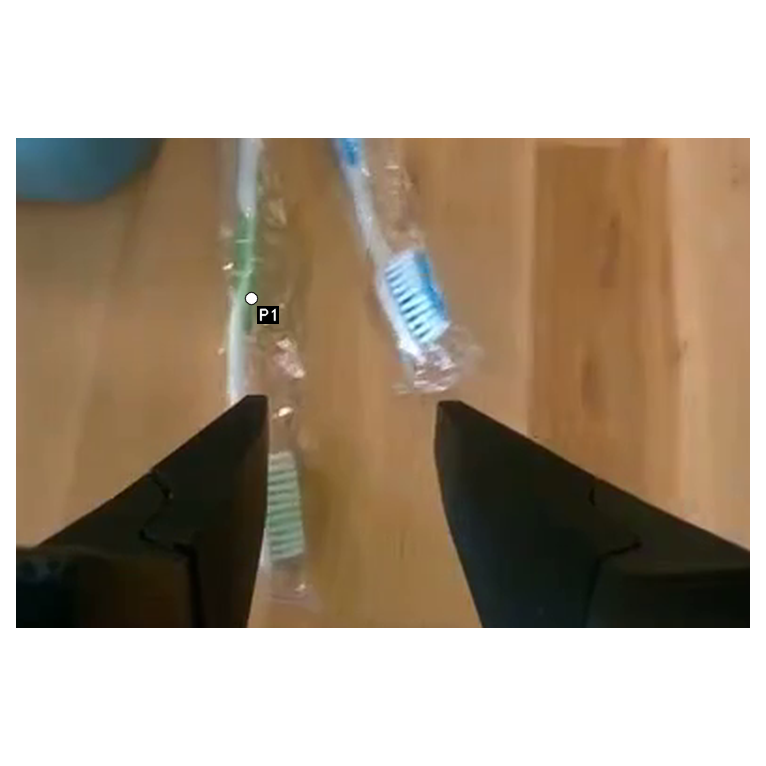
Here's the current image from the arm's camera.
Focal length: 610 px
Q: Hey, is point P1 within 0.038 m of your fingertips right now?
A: no
